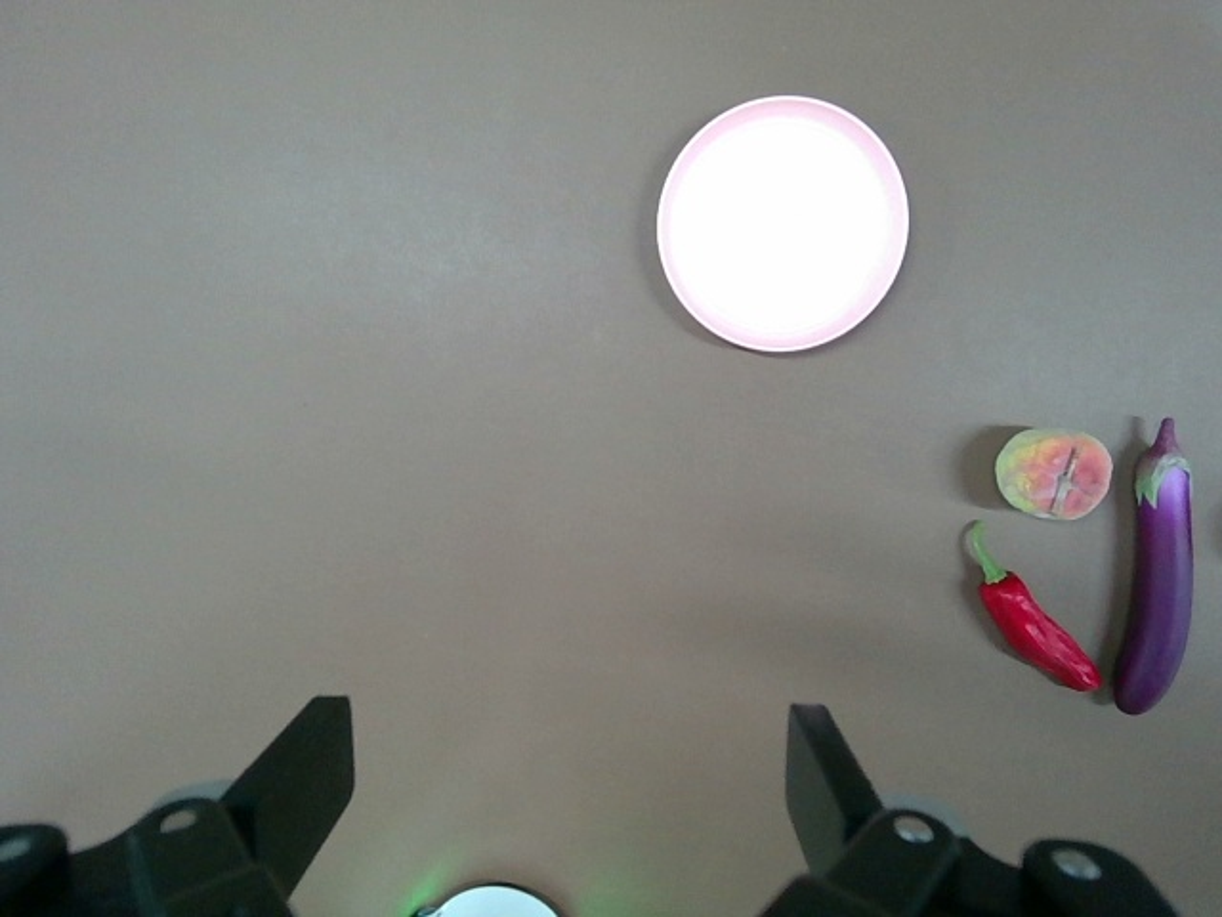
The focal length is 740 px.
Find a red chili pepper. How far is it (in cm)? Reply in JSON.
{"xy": [1037, 639], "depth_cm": 61.2}
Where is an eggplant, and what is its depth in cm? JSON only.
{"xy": [1159, 602], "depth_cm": 60.0}
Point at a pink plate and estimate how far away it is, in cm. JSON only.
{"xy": [783, 211], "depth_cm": 60.2}
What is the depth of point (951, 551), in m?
0.638
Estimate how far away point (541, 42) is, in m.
0.602
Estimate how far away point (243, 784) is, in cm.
11.7
